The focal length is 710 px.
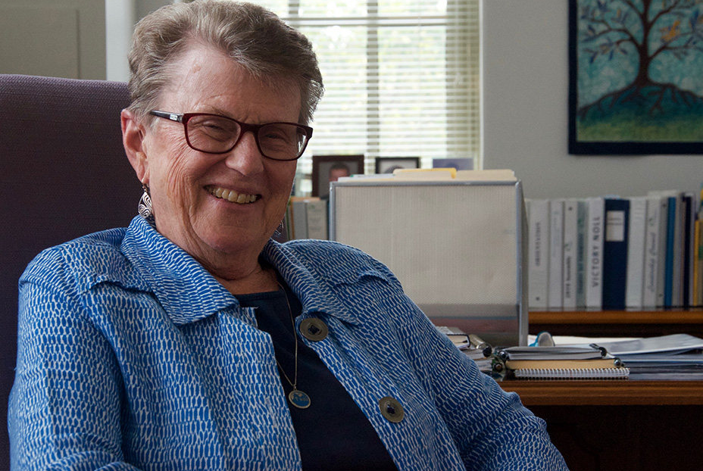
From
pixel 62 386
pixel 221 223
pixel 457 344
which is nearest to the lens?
pixel 62 386

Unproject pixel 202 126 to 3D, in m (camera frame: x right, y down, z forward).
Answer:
(-0.19, -0.14, 0.92)

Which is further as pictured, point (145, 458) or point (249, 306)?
point (249, 306)

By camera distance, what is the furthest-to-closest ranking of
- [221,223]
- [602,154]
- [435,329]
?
[602,154] > [435,329] > [221,223]

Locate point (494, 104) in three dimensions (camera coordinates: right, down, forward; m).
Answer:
(0.58, -0.54, 2.89)

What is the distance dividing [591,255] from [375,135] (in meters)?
1.12

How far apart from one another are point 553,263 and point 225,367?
1.91 metres

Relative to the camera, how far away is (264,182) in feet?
3.19

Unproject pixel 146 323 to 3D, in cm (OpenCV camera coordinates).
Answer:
(-24, 10, 83)

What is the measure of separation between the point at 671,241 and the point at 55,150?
2.16m

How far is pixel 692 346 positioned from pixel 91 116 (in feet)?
3.80

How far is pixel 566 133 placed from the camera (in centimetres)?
289

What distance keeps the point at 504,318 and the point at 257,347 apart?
79 cm

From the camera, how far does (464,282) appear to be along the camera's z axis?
151cm

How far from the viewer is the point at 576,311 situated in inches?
95.6

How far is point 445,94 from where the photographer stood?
3.16m

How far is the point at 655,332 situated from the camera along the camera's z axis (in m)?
2.40

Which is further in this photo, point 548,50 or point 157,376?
point 548,50

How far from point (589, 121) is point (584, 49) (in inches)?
11.4

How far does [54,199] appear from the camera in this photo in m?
1.05

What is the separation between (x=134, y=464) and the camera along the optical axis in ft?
2.54

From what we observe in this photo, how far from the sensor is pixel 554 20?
2.87m

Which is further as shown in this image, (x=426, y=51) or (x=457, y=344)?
(x=426, y=51)
